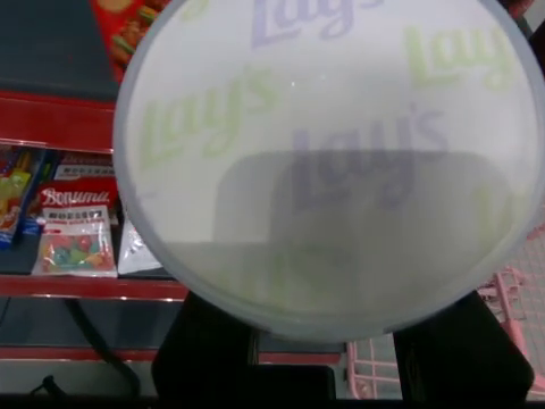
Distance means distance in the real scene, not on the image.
Prompt: Please give distance of the point at [57, 96] from the point at [50, 106].
Response: 1 cm

Prompt: The point at [10, 123] closer than the point at [31, 255]? Write 1 for yes and 0 for no.
Response: 1

Prompt: Need the farther of the point at [50, 106] and the point at [56, 314] from the camera.
Response: The point at [56, 314]

Prompt: Give me the direct distance from the point at [47, 376] to the point at [31, 255].
Response: 55 cm

Prompt: Of the point at [47, 376] and the point at [57, 96], which is a longer way from the camera?
Response: The point at [47, 376]

Prompt: How far from the camera would you say the point at [137, 311] is?
Response: 100 cm

